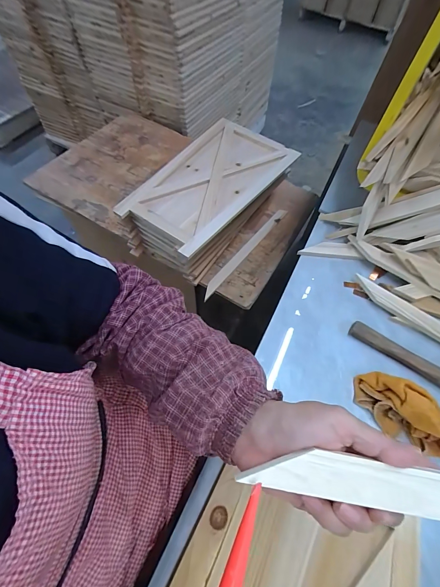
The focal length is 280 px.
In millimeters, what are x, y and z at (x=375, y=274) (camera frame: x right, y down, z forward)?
(272, -33, 487)

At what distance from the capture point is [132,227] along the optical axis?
69.3 centimetres

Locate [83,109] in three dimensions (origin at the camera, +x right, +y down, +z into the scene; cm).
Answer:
(-65.8, -88.8, 134.5)

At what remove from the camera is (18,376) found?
172 mm

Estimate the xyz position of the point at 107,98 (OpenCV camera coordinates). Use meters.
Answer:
(-0.487, -0.845, 1.204)

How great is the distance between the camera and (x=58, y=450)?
0.637 ft

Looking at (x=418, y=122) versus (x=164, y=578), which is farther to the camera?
(x=418, y=122)

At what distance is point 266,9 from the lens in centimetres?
136.6

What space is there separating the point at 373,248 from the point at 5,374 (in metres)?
0.517

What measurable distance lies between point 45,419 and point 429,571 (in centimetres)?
41.0

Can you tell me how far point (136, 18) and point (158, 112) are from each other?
0.906 feet

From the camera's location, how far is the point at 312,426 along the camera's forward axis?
18.7cm

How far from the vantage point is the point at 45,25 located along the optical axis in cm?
110.0

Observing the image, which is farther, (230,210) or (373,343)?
(230,210)

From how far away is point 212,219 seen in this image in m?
0.614

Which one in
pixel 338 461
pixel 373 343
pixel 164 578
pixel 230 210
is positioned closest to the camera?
pixel 338 461

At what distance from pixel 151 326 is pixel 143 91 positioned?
117.7 cm

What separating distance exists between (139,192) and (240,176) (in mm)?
252

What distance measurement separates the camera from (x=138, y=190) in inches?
25.06

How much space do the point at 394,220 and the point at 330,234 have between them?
4.06 inches

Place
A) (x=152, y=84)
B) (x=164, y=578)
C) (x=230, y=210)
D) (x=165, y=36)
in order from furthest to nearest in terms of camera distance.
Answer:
(x=152, y=84) > (x=165, y=36) > (x=230, y=210) > (x=164, y=578)

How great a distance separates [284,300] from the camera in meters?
0.443

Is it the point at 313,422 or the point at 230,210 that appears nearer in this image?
the point at 313,422
